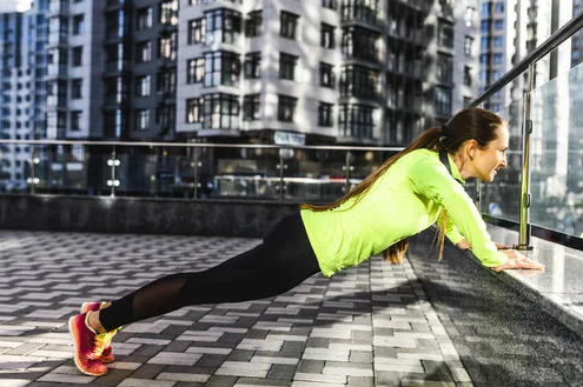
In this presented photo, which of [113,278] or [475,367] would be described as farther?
[113,278]

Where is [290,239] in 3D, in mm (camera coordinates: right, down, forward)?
(-5, 207, 3025)

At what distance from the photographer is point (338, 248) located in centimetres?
297

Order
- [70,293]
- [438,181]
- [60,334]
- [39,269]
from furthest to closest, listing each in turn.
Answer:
[39,269] > [70,293] > [60,334] > [438,181]

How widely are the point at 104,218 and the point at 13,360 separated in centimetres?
970

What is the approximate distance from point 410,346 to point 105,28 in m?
54.5

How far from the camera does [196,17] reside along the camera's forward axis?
1767 inches

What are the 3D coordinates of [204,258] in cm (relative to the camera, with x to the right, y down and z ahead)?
(-119, 88, 917)

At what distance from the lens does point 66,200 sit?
13379 millimetres

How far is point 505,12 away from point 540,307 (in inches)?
280

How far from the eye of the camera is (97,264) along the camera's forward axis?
8.29 metres

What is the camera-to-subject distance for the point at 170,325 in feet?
16.3

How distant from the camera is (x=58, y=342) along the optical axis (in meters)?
4.34

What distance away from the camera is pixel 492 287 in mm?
3198

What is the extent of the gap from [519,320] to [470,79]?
60.1m

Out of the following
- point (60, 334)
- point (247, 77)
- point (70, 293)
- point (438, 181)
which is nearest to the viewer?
point (438, 181)

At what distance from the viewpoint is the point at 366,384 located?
11.9 feet

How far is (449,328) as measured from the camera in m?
4.87

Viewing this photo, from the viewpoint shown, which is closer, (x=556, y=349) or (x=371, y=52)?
(x=556, y=349)

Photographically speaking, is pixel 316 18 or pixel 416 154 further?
pixel 316 18

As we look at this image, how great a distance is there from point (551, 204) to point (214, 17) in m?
41.3

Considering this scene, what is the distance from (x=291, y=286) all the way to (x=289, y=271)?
117 mm

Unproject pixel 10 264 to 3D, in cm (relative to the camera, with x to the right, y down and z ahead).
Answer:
(-340, 85, 810)
